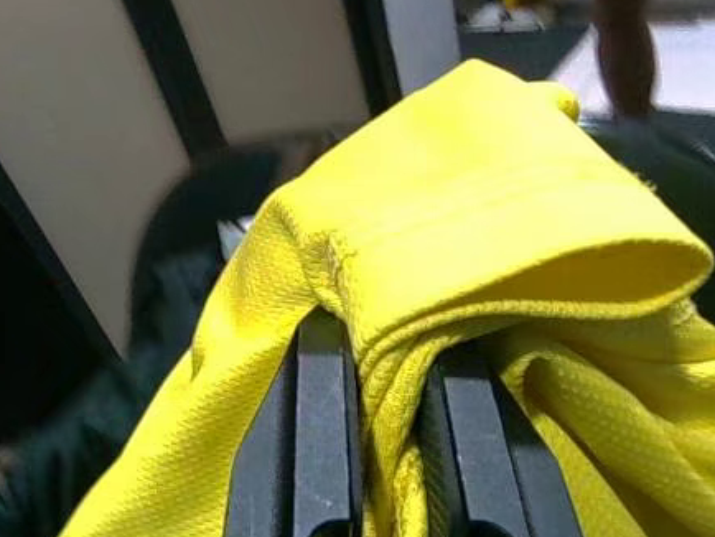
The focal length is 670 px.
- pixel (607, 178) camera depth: 9.6 centimeters.
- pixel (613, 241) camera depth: 8.5 centimeters.
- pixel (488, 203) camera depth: 9.5 centimeters.
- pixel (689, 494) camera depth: 10.2 centimeters.
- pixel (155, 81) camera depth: 87.7 centimeters.
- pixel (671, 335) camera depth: 9.9 centimeters.
